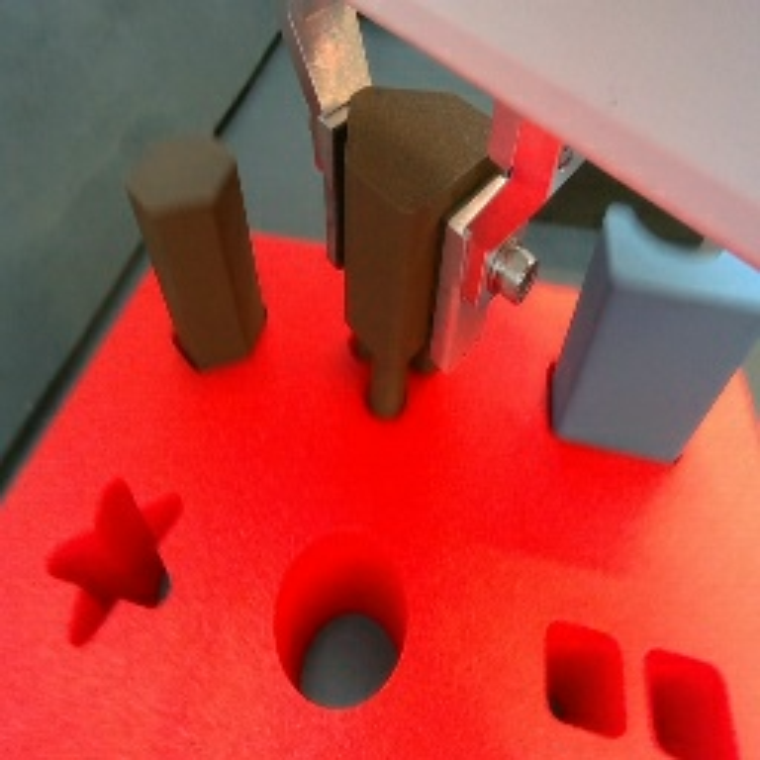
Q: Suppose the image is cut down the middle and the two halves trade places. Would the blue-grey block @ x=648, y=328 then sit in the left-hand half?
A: yes
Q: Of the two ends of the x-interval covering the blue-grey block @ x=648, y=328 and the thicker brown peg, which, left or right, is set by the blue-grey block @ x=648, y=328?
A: right
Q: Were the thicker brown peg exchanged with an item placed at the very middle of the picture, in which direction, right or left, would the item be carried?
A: left
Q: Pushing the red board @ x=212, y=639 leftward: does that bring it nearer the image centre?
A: no
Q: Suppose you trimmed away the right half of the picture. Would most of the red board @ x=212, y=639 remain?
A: yes
